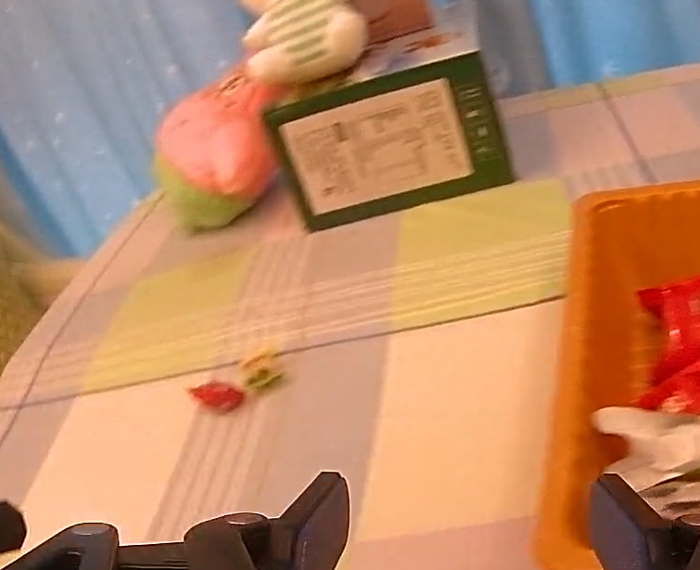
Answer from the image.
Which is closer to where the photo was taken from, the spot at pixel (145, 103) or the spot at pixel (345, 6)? The spot at pixel (345, 6).
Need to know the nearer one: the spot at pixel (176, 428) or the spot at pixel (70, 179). The spot at pixel (176, 428).
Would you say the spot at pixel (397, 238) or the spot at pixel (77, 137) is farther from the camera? The spot at pixel (77, 137).
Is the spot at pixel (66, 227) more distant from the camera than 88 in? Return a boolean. False
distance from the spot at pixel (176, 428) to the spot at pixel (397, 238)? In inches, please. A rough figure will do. 10 in.
